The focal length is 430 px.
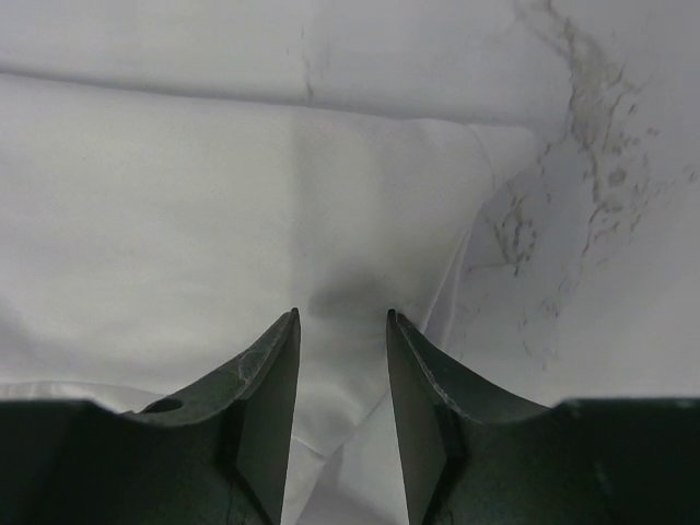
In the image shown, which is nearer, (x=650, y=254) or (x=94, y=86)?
(x=650, y=254)

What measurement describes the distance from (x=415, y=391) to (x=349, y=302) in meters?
0.068

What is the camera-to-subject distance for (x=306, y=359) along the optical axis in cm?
17.0

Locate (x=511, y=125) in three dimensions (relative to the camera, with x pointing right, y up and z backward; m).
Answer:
(0.048, 0.040, -0.124)

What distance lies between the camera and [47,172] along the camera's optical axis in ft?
0.567

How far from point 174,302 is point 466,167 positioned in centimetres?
12.6

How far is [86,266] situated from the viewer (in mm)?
182

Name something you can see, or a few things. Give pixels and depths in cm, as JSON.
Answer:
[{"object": "white t-shirt", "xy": [197, 208], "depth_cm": 16.0}]

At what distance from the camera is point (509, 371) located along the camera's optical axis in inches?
5.74

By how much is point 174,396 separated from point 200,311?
0.098 m

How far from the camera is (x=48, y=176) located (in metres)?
0.173

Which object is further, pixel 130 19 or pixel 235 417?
pixel 130 19

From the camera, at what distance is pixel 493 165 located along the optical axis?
128 mm

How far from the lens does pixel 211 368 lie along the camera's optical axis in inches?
7.12

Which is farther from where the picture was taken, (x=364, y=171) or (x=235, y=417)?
(x=364, y=171)

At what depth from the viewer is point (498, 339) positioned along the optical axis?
0.144 m

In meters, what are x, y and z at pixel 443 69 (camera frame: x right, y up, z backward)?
(0.028, 0.057, -0.125)

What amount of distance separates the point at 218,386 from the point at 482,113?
103 millimetres
